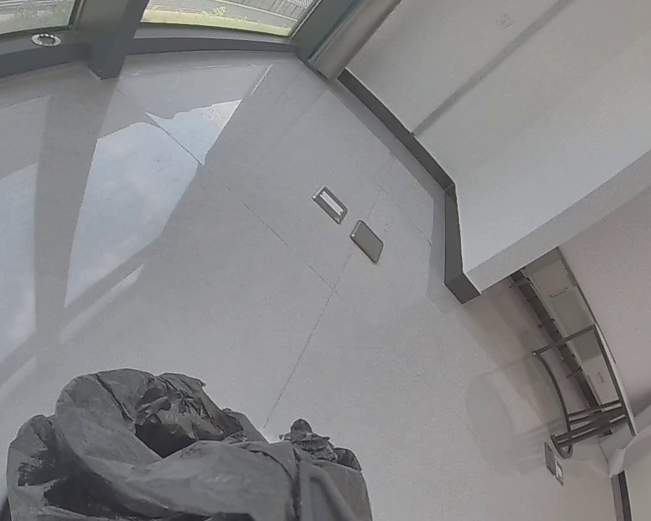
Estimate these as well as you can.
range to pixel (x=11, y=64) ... 47.2 cm
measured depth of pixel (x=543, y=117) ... 188.7 cm
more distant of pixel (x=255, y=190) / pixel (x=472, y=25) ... Pixel (x=472, y=25)
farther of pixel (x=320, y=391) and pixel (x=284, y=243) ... Pixel (x=284, y=243)
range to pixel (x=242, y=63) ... 128.8 cm
